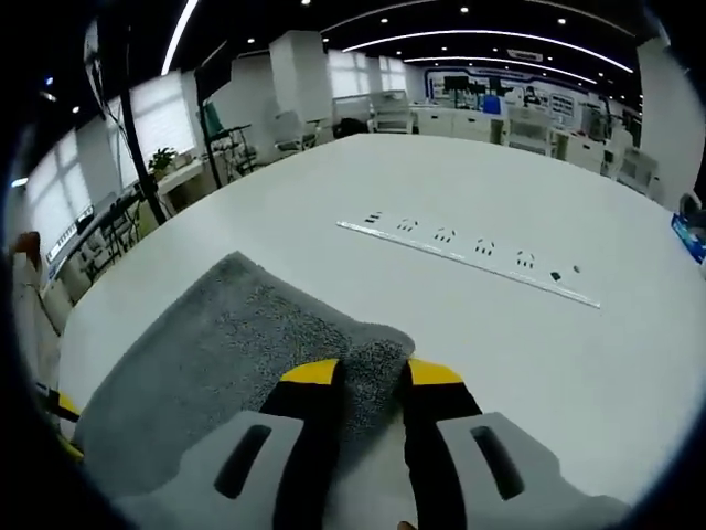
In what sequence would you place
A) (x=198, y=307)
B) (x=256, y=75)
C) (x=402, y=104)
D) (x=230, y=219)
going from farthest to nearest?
1. (x=256, y=75)
2. (x=402, y=104)
3. (x=230, y=219)
4. (x=198, y=307)

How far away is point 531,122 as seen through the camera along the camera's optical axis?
154.8cm

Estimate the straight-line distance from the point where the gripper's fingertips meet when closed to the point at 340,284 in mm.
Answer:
76

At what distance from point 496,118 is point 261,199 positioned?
95.14 inches

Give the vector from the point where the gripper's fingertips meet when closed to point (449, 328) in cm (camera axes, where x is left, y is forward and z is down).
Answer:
(-4.4, 1.4, -0.8)

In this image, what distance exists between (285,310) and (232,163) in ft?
7.221

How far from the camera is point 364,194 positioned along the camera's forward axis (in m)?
0.325

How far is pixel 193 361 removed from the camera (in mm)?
111

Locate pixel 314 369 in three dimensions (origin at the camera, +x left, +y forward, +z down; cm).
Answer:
(2.1, 8.9, 4.8)

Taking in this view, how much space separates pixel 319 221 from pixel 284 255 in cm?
7.0

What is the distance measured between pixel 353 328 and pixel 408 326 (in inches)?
1.63

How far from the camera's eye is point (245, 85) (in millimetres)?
3169

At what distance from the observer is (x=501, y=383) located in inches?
4.06

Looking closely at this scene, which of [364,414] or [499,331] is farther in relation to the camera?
[499,331]

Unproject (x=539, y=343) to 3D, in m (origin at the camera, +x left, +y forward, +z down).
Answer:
(-0.116, 0.115, 0.058)

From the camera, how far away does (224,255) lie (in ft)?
0.809

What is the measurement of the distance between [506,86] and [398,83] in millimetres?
2962

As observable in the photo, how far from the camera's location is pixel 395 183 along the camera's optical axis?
0.350 metres

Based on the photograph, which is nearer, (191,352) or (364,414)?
(364,414)

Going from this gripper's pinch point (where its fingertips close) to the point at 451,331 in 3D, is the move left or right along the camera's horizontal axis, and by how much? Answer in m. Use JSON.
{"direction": "right", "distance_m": 0.045}

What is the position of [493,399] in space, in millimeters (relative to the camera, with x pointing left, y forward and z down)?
(-71, 97, 78)

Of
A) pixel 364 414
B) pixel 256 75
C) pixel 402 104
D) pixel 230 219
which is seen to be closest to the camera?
pixel 364 414

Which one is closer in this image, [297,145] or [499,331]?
[499,331]

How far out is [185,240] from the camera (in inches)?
12.05

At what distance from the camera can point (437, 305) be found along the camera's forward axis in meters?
0.159

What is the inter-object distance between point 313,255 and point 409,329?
0.398 ft

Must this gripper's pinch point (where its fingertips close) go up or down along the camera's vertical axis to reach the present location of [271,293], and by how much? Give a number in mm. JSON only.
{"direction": "up", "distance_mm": 29}
